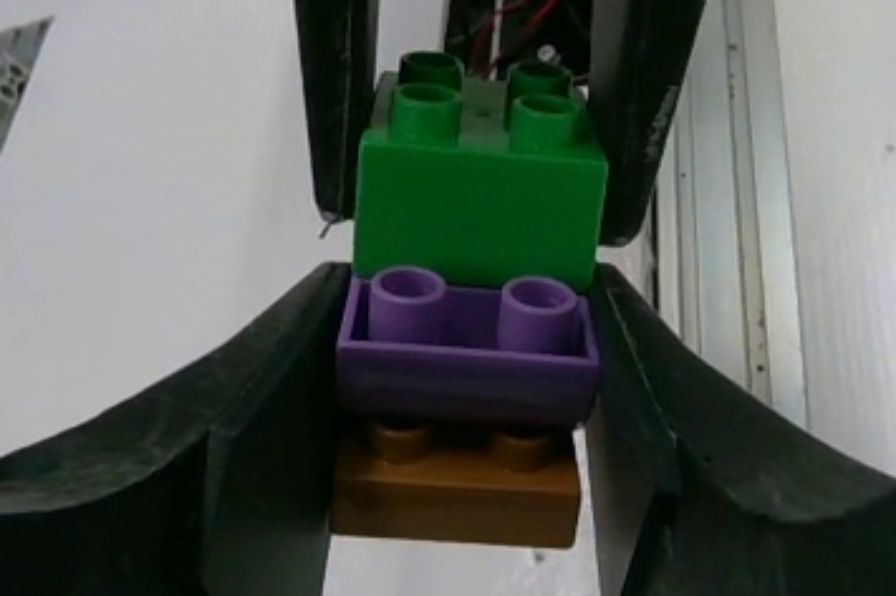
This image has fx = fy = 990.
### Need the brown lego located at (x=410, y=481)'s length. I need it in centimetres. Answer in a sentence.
Taking its longest dimension, the brown lego located at (x=410, y=481) measures about 3.0 cm.

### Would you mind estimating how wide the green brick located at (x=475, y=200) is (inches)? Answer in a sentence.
The physical width of the green brick located at (x=475, y=200) comes out to 1.2 in.

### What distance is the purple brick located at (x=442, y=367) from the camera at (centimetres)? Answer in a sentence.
From where the picture was taken, the purple brick located at (x=442, y=367) is about 11.8 cm away.

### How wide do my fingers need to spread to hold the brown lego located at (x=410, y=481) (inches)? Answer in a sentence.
A gripper closing on the brown lego located at (x=410, y=481) needs an opening of about 0.6 in.

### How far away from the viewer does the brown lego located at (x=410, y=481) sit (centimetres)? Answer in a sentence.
The camera sees the brown lego located at (x=410, y=481) at a depth of 12.2 cm.

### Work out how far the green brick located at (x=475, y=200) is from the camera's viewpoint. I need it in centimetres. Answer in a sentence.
The green brick located at (x=475, y=200) has a depth from the camera of 12.7 cm.

